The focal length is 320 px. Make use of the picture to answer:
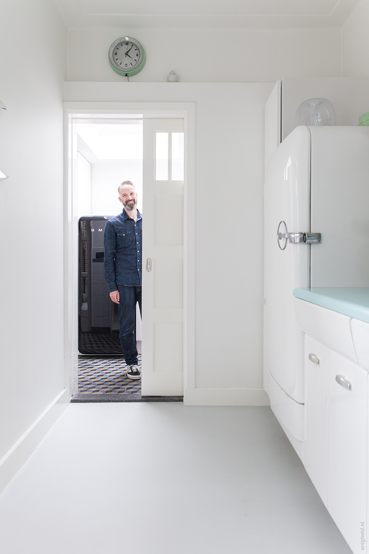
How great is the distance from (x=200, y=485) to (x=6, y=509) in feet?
2.58

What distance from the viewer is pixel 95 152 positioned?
13.1 feet

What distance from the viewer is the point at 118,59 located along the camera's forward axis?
221 cm

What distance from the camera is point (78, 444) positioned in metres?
1.74

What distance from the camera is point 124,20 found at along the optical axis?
2.17 meters

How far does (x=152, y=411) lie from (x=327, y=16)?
9.27 ft

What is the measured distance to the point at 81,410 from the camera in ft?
7.05

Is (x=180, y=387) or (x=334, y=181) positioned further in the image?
(x=180, y=387)

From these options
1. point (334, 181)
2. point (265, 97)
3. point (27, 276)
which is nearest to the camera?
point (334, 181)

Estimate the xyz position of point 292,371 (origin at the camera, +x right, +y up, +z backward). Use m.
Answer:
(0.45, -0.39, -1.35)

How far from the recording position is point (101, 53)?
2246 millimetres

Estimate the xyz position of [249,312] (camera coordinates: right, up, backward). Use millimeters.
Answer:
(447, -246, -2232)

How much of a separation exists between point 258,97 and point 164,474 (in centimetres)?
230

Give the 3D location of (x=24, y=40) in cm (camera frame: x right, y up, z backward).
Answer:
(-80, 118, -162)

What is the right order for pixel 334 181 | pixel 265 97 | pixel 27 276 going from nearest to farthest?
pixel 334 181, pixel 27 276, pixel 265 97

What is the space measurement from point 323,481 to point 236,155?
1872mm

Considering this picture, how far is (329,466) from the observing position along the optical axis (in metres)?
1.04

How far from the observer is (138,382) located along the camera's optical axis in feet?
8.72

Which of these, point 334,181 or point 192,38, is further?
point 192,38

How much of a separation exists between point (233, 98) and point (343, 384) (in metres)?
1.96

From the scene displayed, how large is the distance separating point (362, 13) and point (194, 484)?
9.13 feet

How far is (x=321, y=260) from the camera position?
137 centimetres
